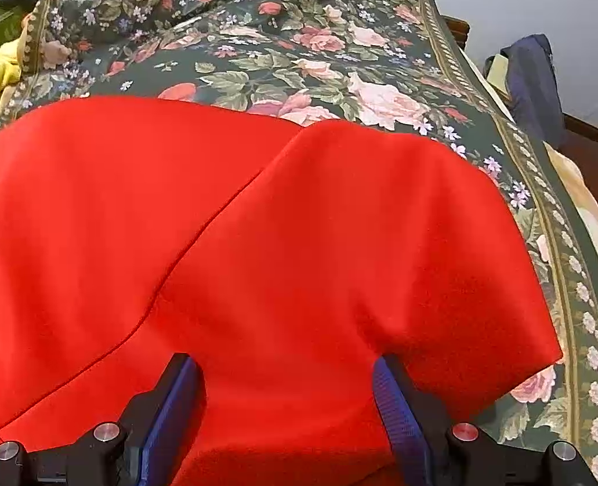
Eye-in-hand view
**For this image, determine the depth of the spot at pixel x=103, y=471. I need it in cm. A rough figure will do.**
The spot at pixel x=103, y=471 sits about 5 centimeters away.

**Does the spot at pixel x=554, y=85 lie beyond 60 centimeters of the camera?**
Yes

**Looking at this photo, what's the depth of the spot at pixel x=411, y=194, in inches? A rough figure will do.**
5 inches from the camera.

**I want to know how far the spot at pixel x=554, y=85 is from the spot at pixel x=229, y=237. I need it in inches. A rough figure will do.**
Roughly 59 inches in a straight line.

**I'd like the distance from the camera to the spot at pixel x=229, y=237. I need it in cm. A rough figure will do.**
The depth is 12 centimeters.

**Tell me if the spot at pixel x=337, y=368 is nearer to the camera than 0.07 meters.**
No

